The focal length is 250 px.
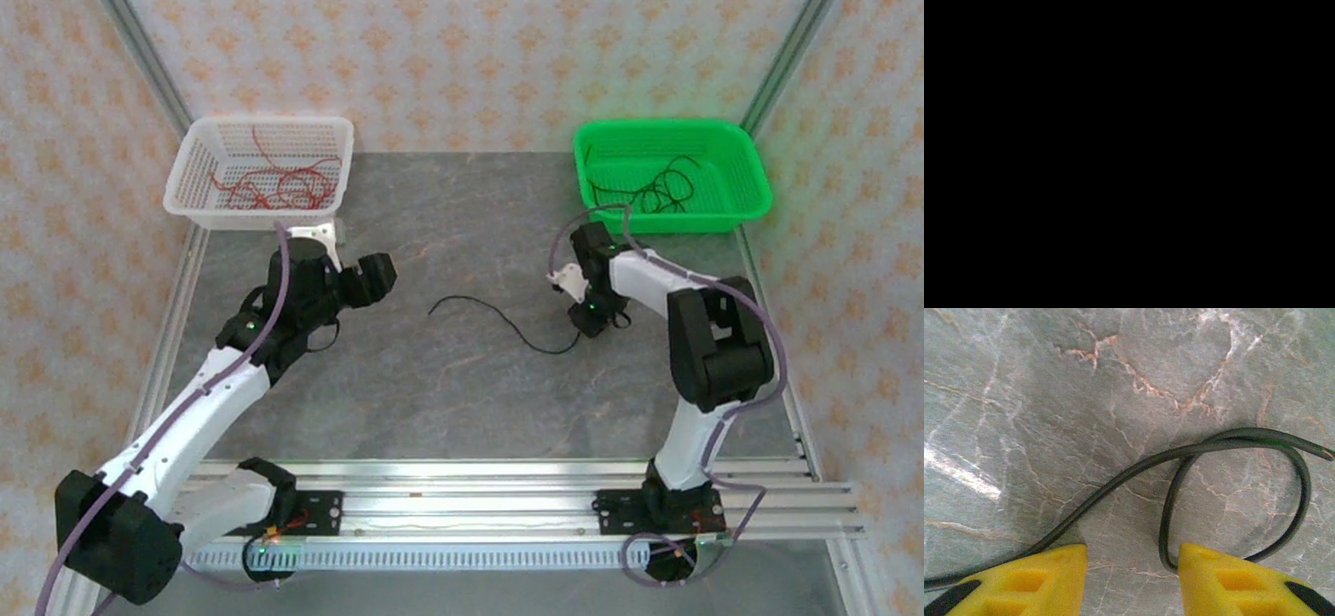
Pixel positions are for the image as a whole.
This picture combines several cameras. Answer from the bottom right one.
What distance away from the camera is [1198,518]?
0.10 metres

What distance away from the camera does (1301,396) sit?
83mm

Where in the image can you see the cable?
[1136, 469]

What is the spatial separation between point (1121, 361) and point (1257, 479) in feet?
0.21

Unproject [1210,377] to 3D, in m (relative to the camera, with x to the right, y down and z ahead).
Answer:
(0.023, -0.025, 0.075)

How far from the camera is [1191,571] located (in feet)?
0.25

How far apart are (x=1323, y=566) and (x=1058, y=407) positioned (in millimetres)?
144

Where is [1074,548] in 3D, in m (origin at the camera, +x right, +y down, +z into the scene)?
(-0.019, 0.030, 0.083)

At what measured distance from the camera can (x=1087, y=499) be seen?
0.268 ft

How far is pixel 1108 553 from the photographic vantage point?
0.09m

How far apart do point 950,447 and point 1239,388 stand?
85 mm

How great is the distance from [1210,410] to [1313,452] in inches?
1.69

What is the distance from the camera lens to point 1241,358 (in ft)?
0.24

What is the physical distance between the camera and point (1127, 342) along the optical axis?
0.07 meters

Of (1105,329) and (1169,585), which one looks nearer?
(1105,329)

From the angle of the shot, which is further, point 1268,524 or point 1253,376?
point 1268,524

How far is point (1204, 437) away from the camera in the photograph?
0.08 m
